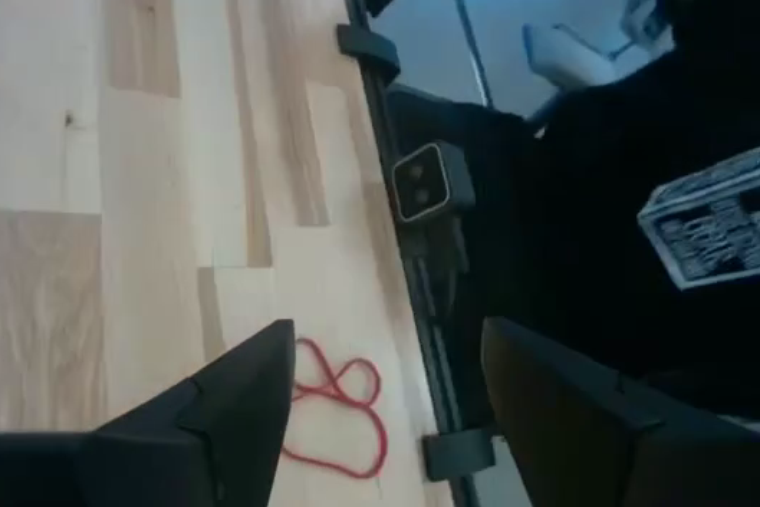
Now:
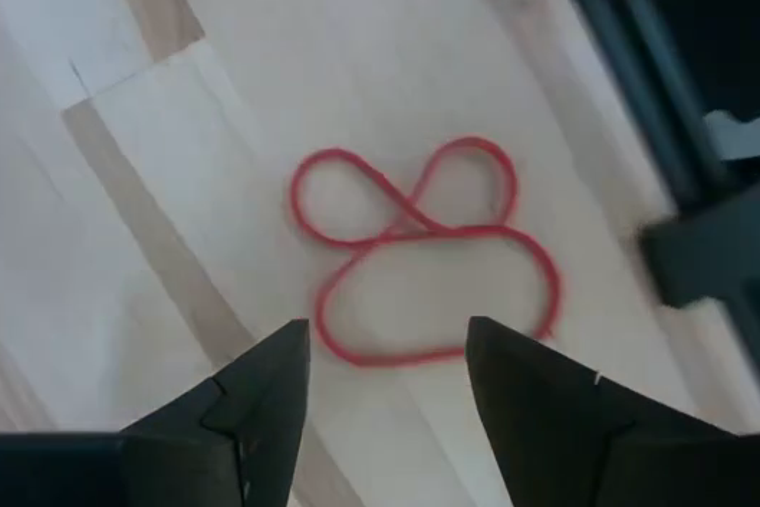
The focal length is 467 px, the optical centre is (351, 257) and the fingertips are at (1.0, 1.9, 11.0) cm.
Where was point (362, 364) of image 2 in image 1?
[290, 457]
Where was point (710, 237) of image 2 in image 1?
[450, 447]
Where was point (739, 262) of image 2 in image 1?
[460, 465]
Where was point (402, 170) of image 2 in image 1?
[335, 362]
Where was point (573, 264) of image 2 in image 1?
[393, 440]
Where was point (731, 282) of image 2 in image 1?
[456, 474]
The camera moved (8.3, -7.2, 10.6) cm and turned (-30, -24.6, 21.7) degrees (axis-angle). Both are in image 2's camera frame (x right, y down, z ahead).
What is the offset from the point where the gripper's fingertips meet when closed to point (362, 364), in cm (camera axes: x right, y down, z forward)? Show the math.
Same point in image 1: (290, 457)
Lens distortion: small
Corrected for the turn = (290, 457) rotated by (30, 24.6, -21.7) degrees = (524, 176)
Parallax in y = 176 - 364 = -188 px
Pixels from centre = 176 - 257 = -81 px
Depth = (focal length * move down - pixels from centre * move ahead) / parallax = (467 * (-7.2) - (-81) * 10.6) / (-188) = (-3362.4 - (-858.6)) / (-188) = -2503.8 / (-188) = 13.3 cm
Right of the camera = (x - centre x) * depth / focal length = (362 - 351) * 13.3 / 467 = 0.3 cm
Down from the camera = (y - centre y) * depth / focal length = (364 - 257) * 13.3 / 467 = 3.0 cm
From the fingertips = (right, down, depth) - fingertips = (0.3, 3.0, 13.3) - (1.0, 1.9, 11.0) = (-0.7, 1.1, 2.3) cm
Between the fingers? no
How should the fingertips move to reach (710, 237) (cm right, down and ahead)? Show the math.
Same point in image 1: (450, 447)
Lens distortion: small
Corrected for the turn = (450, 447) rotated by (30, 24.6, -21.7) degrees = (715, 105)
Parallax in y = 105 - 237 = -132 px
Pixels from centre = 105 - 257 = -152 px
Depth = (focal length * move down - pixels from centre * move ahead) / parallax = (467 * (-7.2) - (-152) * 10.6) / (-132) = (-3362.4 - (-1611.2)) / (-132) = -1751.2 / (-132) = 13.3 cm
Right of the camera: about 10.4 cm
Down from the camera: about -0.6 cm
From the fingertips = (right, down, depth) - fingertips = (10.4, -0.6, 13.3) - (1.0, 1.9, 11.0) = (9.4, -2.5, 2.3) cm
Between the fingers? no
